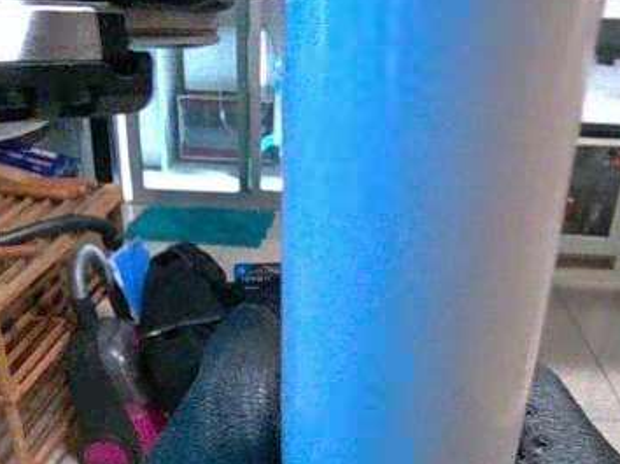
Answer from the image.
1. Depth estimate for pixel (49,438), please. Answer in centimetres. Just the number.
124.4
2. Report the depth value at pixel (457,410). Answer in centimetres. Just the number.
5.6
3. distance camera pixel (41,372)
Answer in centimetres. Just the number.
115.8
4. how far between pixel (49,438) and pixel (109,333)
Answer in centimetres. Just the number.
22.9
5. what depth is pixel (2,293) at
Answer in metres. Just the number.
1.057
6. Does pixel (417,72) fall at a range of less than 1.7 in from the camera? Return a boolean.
false
